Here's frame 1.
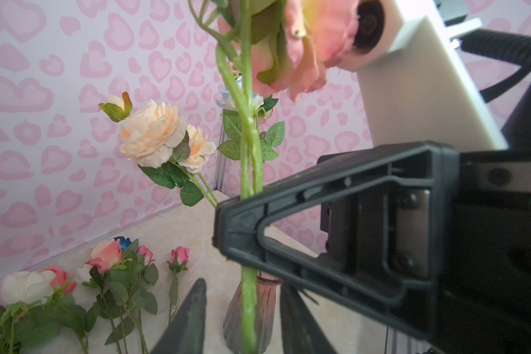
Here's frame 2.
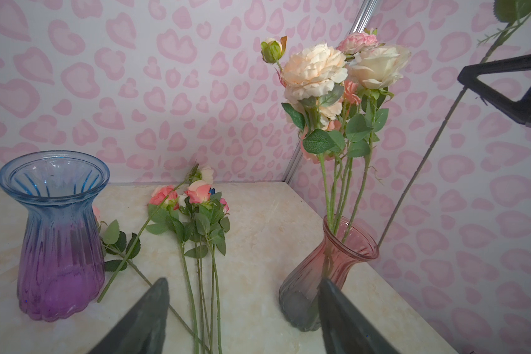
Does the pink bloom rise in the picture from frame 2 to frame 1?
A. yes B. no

B.

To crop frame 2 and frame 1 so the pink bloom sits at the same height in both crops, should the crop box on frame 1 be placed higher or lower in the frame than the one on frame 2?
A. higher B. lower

B.

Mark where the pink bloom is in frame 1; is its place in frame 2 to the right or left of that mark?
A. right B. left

A.

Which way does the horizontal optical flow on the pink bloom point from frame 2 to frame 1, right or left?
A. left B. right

A.

